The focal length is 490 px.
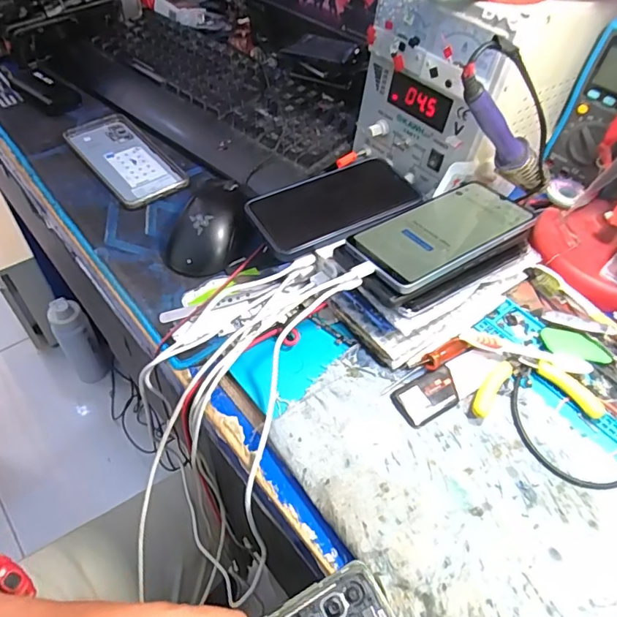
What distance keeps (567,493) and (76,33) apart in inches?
32.04

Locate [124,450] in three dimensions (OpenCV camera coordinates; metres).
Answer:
(-0.443, 0.343, 1.184)

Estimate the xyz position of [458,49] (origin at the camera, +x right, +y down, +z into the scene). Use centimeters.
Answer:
(12.5, -21.6, 41.0)

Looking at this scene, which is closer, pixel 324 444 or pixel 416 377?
pixel 324 444

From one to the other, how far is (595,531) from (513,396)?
0.342ft

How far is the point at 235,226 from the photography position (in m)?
0.479

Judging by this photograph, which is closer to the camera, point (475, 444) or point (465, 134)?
point (475, 444)

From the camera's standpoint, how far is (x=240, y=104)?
2.002 ft

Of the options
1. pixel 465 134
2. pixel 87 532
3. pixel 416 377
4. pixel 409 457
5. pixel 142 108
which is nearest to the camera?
pixel 409 457

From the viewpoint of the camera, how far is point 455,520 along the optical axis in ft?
1.086

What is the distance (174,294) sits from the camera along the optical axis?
0.452 m

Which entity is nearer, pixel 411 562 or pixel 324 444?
pixel 411 562

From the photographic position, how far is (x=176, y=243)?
1.536ft

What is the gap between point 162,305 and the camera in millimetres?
443

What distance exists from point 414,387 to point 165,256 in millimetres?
265

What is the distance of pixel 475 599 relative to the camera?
0.987 ft

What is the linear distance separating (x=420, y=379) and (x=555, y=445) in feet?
0.357

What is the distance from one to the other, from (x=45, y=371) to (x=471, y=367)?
1.271 m

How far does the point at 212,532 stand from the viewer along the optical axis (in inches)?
21.67

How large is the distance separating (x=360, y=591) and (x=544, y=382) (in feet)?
0.749

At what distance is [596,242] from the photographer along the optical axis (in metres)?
0.487

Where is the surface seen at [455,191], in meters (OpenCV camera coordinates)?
(0.140, -0.111, 0.465)

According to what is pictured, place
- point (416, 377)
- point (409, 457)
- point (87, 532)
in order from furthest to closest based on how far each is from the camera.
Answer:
point (87, 532), point (416, 377), point (409, 457)
